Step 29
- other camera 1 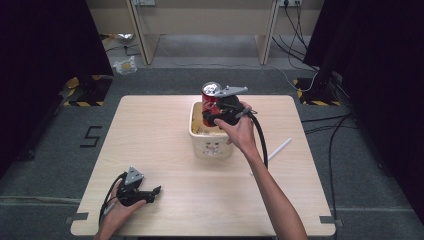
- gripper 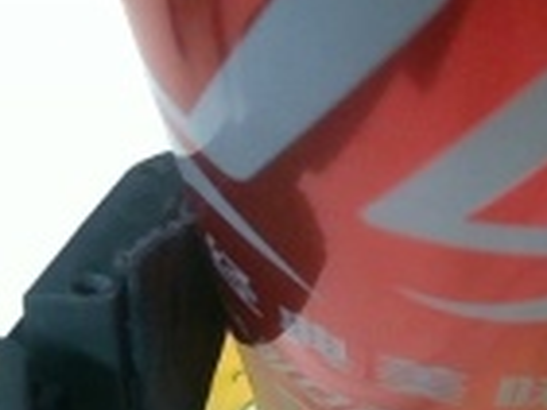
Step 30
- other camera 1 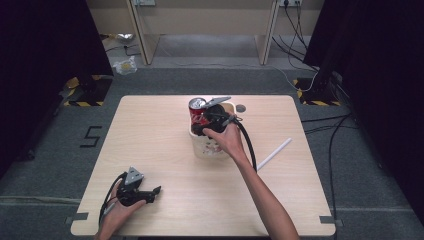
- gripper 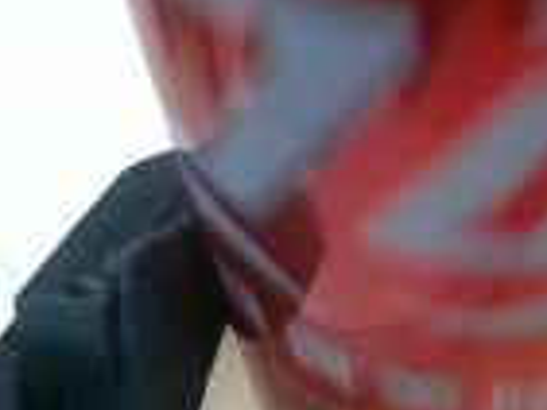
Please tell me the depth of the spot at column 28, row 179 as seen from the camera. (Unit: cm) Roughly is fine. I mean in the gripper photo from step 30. 31
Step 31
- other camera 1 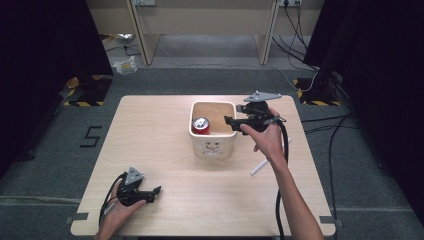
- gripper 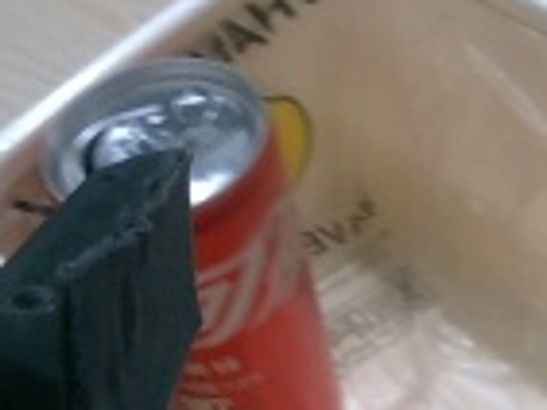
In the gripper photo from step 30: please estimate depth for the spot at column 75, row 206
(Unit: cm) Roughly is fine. 30
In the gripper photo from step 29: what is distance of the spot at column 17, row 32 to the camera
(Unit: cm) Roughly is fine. 44
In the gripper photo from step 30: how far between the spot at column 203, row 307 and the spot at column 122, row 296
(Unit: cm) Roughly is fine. 2
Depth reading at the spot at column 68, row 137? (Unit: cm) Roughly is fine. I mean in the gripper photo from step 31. 21
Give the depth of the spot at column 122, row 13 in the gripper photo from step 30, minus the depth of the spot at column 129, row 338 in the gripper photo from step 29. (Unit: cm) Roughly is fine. 26
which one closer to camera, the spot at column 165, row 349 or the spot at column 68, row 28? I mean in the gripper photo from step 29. spot at column 165, row 349
